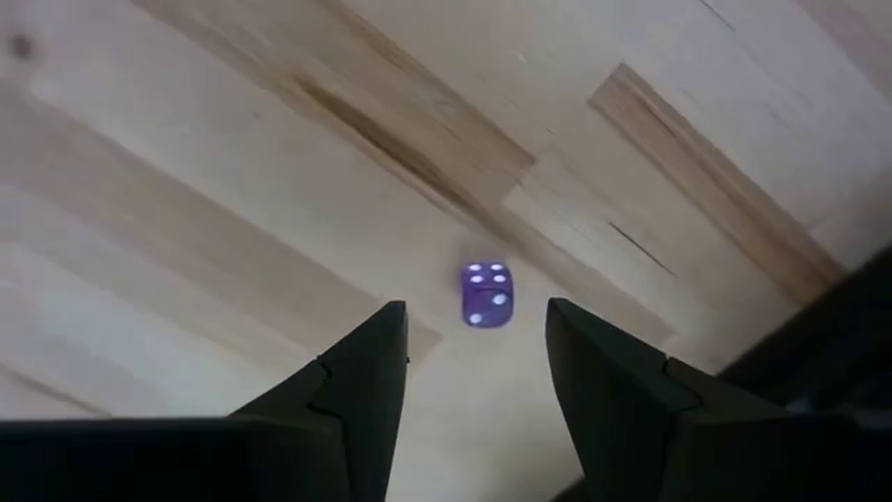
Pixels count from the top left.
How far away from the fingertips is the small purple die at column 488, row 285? 1.4 cm
